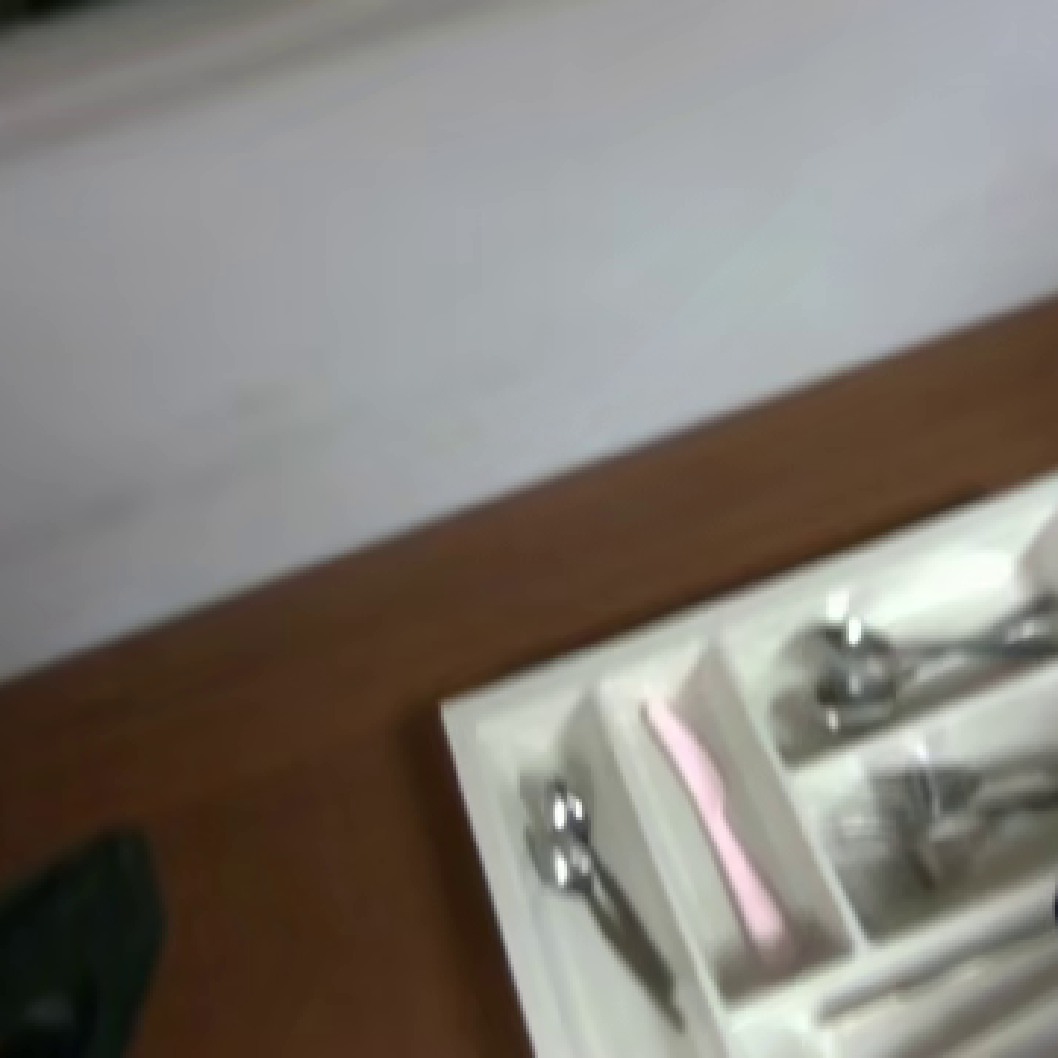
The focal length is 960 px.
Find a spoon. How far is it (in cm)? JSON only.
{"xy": [871, 665], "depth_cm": 61.1}
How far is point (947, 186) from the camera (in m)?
0.654
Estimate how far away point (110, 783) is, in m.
0.649
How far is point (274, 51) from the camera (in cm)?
44.4
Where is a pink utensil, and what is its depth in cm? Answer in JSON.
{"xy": [703, 780], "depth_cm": 59.2}
